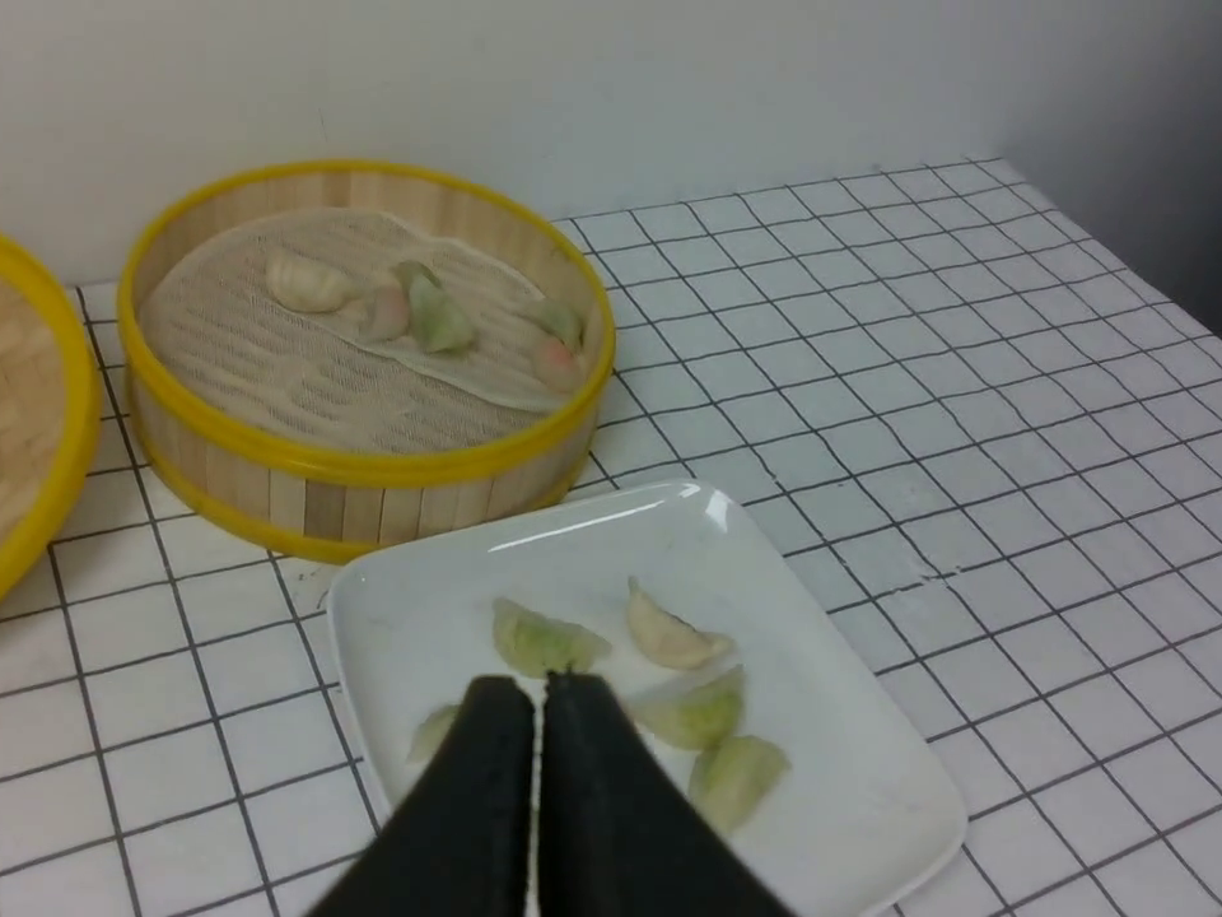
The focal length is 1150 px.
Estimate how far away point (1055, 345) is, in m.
0.80
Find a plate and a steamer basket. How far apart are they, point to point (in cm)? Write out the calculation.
Plate: at (853, 832), depth ≈ 49.7 cm
Steamer basket: at (316, 501), depth ≈ 53.2 cm
Offset in the image plane ≈ 27.7 cm
Depth offset = 53.2 - 49.7 = 3.5 cm
Total distance = sqrt(offset in the image plane^2 + depth offset^2) = sqrt(27.7^2 + 3.5^2) = 27.9 cm
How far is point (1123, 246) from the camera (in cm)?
117.5
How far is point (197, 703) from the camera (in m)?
0.50
